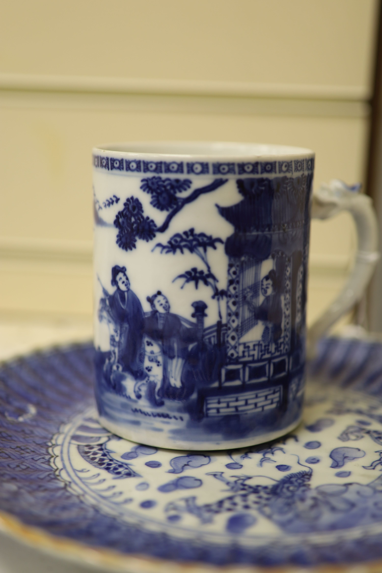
Which is nearer to us in this shot, the mug rim at (204, 150) or the cylindrical mug body? Answer in a sentence. The cylindrical mug body is nearer the lens.
how long the cylindrical mug body is? Tell me briefly. close to 114 mm
Estimate the cylindrical mug body's real width, not how big it looks in the image. Answer in a sentence. That'd be about 78 mm.
Roughly how long would you say the mug rim at (204, 150) is? Answer in a sentence. I'd guess 98 mm.
